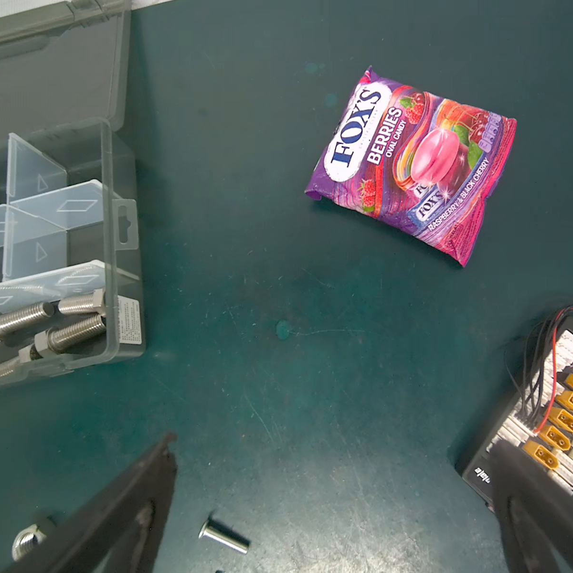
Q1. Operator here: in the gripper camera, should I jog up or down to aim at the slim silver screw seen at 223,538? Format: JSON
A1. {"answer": "down"}

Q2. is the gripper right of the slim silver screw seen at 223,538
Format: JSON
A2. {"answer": true}

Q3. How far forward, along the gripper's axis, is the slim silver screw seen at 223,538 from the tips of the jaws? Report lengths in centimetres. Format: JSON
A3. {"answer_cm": 7.0}

